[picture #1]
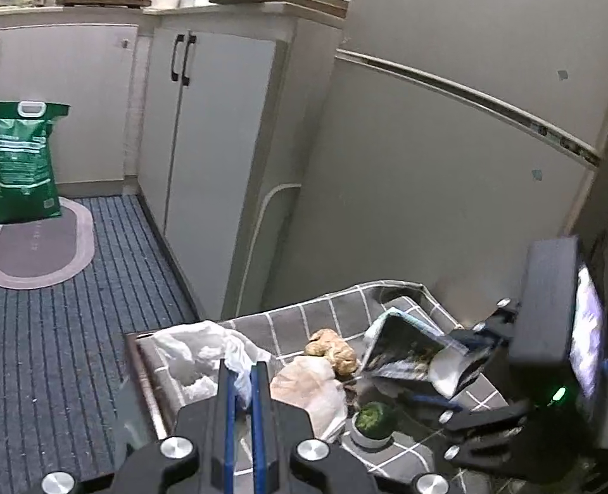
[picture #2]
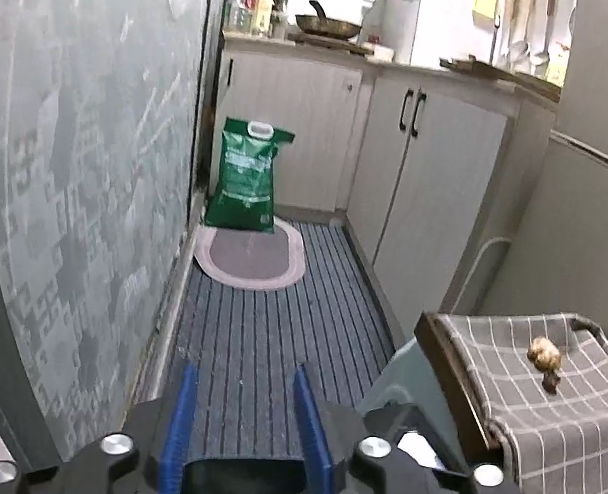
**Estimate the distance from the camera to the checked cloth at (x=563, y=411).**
Approx. 12.0 inches

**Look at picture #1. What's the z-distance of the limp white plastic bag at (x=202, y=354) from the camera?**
Approx. 9.4 inches

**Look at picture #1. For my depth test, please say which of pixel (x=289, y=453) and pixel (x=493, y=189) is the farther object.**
Pixel (x=493, y=189)

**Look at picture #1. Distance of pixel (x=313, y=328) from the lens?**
Approx. 13.1 inches

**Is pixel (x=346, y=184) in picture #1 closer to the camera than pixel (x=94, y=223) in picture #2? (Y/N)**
N

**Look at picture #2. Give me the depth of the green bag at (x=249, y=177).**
Approx. 56.7 inches

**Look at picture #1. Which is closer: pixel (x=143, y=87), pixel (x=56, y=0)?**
Pixel (x=56, y=0)

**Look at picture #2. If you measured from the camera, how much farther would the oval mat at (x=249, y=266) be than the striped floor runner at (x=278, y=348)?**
Approx. 12.4 inches

